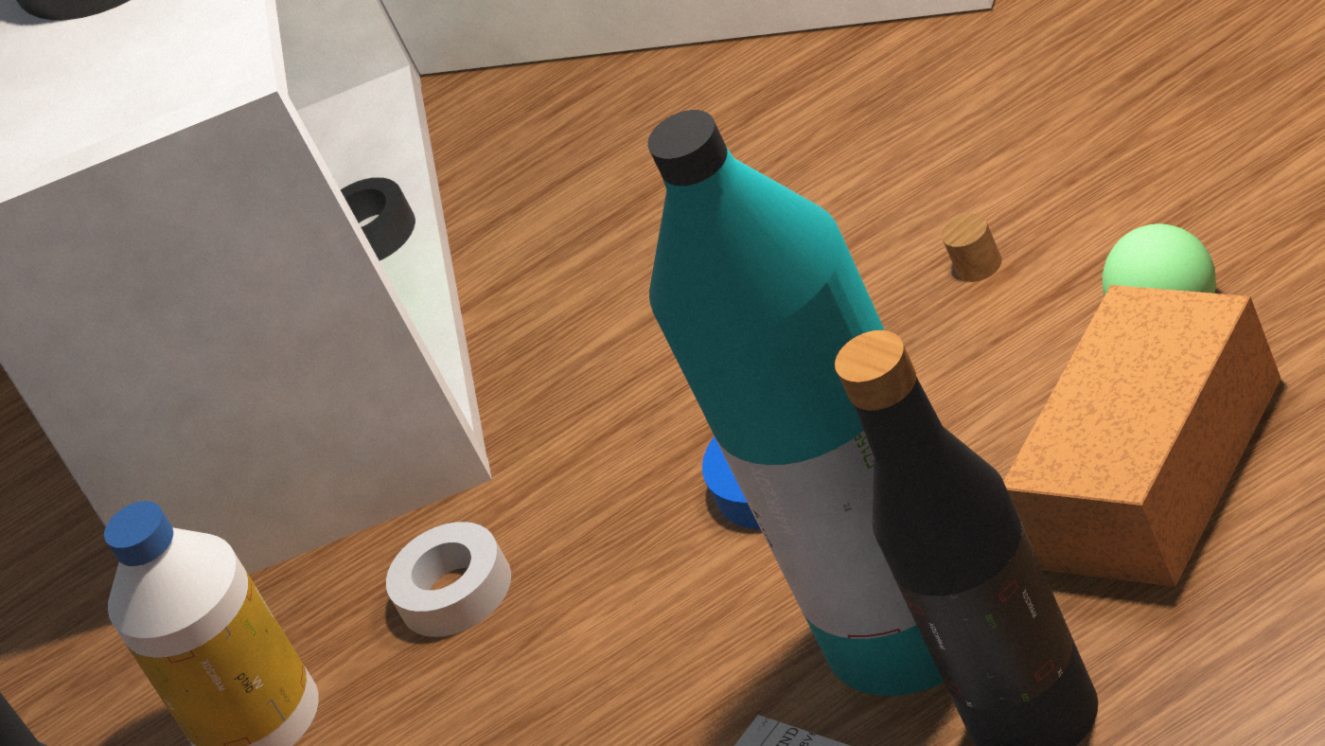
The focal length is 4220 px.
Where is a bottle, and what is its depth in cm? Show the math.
Position in the image: (964, 562)
Edges: (892, 573), (1018, 517)
Apparent size = √((1018 − 892)² + (573 − 517)²) = 138 px
Real size ≈ 5.9 cm
Depth = focal length × real size ÷ apparent size = 4220 × 5.9 ÷ 138 = 180.4 cm
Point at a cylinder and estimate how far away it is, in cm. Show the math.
Position in the image: (971, 247)
Edges: (958, 217), (984, 278)
Apparent size = √((984 − 958)² + (278 − 217)²) = 66 px
Real size ≈ 3.3 cm
Depth = focal length × real size ÷ apparent size = 4220 × 3.3 ÷ 66 = 211.0 cm
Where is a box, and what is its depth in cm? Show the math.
Position in the image: (1142, 434)
Edges: (1069, 573), (1211, 294)
Apparent size = √((1211 − 1069)² + (573 − 294)²) = 313 px
Real size ≈ 14.7 cm
Depth = focal length × real size ÷ apparent size = 4220 × 14.7 ÷ 313 = 198.2 cm
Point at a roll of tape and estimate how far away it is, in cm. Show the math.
Position in the image: (458, 596)
Edges: (396, 609), (500, 550)
Apparent size = √((500 − 396)² + (609 − 550)²) = 120 px
Real size ≈ 5.8 cm
Depth = focal length × real size ÷ apparent size = 4220 × 5.8 ÷ 120 = 204.0 cm
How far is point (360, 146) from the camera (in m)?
2.370
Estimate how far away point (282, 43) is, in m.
2.388
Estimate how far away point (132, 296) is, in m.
2.043
